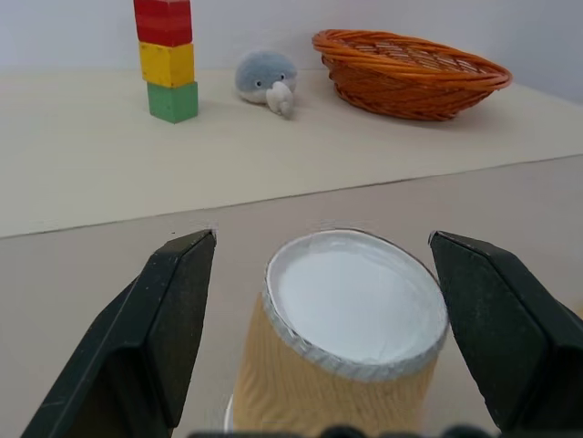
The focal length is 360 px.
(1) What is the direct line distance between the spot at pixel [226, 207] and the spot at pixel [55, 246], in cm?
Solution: 11.4
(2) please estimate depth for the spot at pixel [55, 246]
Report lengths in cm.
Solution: 22.0
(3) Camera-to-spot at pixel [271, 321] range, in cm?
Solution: 9.2
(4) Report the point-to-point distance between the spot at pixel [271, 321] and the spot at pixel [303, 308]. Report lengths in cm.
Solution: 0.9
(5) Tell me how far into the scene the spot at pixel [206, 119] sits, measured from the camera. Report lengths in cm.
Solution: 40.9
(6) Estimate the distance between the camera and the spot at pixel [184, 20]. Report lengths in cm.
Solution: 35.6
